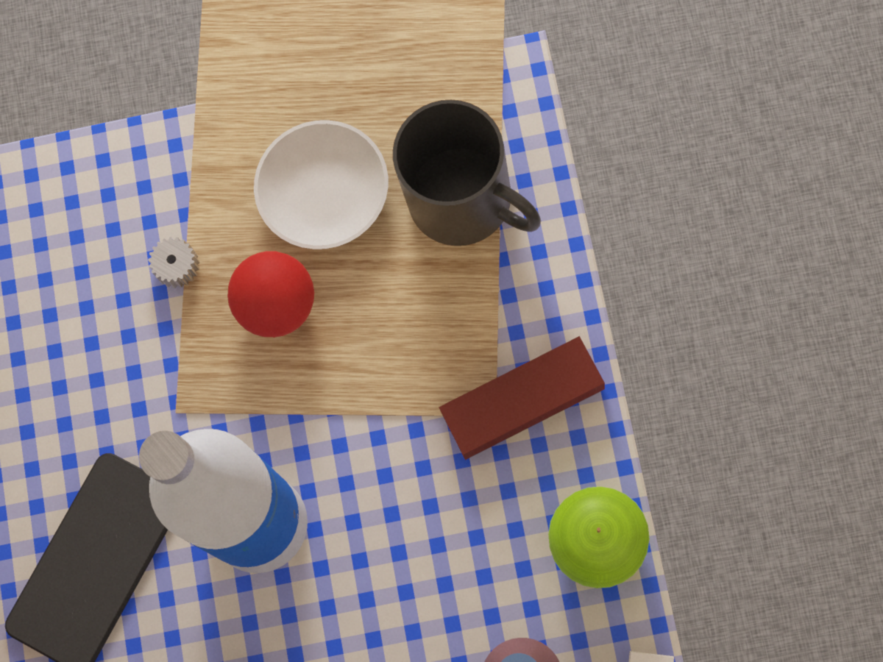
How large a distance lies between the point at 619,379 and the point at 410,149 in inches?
9.37

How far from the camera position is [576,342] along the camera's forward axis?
4.362 feet

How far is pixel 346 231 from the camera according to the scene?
138.1 centimetres

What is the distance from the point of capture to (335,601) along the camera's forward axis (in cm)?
132.4

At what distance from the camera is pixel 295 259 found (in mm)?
1347

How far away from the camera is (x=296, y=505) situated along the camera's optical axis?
1.29m

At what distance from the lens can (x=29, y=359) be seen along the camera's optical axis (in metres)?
1.39

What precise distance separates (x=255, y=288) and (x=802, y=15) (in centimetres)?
126.5

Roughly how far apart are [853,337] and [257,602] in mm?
1141

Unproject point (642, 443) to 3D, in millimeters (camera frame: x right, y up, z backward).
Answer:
(255, -143, -2226)

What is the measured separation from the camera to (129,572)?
1335mm

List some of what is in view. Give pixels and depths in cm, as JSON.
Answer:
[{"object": "phone", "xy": [90, 565], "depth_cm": 133.9}, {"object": "gear", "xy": [176, 256], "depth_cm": 137.9}]

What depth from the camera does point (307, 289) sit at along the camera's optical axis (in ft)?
4.38

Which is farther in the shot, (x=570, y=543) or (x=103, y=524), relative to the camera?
(x=103, y=524)

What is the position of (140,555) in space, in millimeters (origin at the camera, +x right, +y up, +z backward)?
(-229, -171, -1337)

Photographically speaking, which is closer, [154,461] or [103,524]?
[154,461]

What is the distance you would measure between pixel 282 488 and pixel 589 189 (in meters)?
1.15

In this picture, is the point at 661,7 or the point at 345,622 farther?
the point at 661,7
